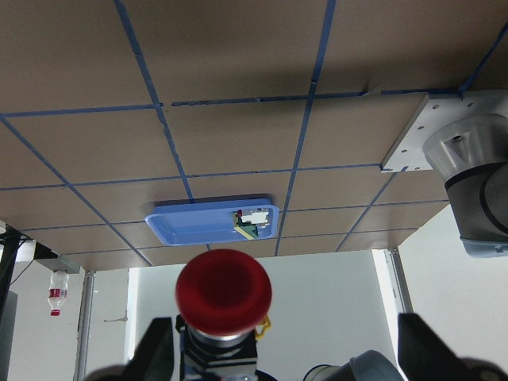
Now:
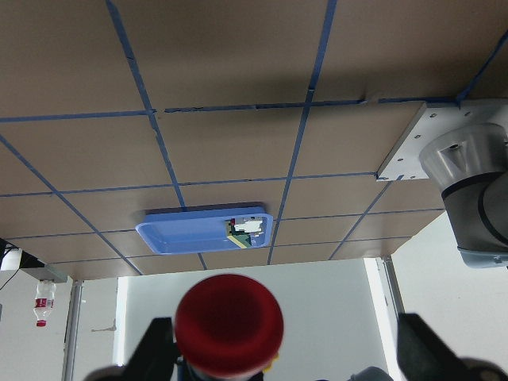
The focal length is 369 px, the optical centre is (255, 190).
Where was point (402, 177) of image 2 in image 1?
[407, 168]
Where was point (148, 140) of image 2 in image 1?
[155, 134]
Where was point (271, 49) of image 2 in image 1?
[274, 43]
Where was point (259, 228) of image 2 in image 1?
[265, 220]
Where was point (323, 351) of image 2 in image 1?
[331, 341]
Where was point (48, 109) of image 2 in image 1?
[59, 104]
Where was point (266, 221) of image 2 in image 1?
[272, 212]
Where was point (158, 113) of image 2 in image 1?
[165, 107]
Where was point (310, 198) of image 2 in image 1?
[316, 189]
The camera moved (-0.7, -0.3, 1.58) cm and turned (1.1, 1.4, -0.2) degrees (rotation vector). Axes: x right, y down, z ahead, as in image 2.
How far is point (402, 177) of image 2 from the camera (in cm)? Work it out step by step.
In image 1: (407, 168)
Lens distortion: small
With the camera's turn undone = (407, 168) rotated by (-1.1, -1.4, 0.2) degrees = (396, 176)
Disparity in x = 396 - 402 = -6 px, too small to triangulate
Depth by eye ≈ 81.2 cm
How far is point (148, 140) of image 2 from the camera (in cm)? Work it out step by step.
In image 1: (155, 134)
Lens distortion: small
With the camera's turn undone = (155, 134) rotated by (-1.1, -1.4, 0.2) degrees = (146, 140)
Disparity in x = 146 - 148 = -2 px, too small to triangulate
Depth by eye ≈ 61.5 cm
